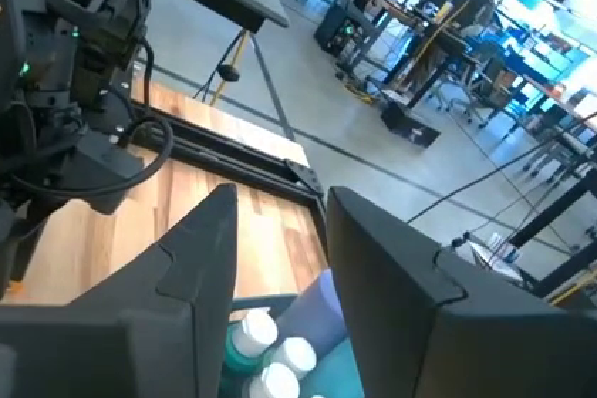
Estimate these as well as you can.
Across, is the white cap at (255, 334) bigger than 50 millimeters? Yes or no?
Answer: No
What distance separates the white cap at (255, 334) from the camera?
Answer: 324 millimeters
